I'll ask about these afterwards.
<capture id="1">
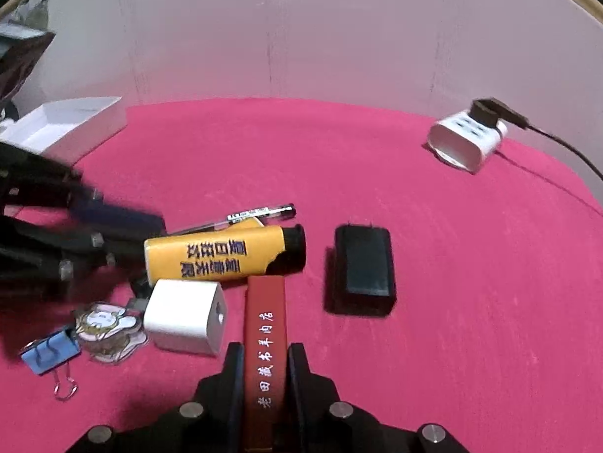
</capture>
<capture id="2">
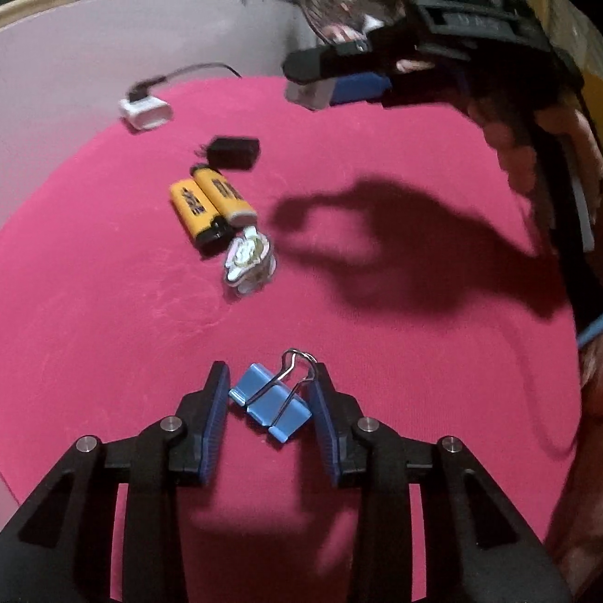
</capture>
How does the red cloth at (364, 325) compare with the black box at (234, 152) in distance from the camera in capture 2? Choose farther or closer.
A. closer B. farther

A

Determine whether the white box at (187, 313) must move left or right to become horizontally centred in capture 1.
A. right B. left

A

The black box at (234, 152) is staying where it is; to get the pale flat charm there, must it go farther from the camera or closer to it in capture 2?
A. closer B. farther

B

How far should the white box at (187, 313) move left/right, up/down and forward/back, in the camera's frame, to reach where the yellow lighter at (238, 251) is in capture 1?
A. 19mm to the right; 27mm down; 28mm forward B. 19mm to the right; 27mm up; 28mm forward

B

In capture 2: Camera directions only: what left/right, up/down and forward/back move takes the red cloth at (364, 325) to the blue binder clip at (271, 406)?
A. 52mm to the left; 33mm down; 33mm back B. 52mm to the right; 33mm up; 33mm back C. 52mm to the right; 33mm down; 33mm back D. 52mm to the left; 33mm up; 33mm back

A

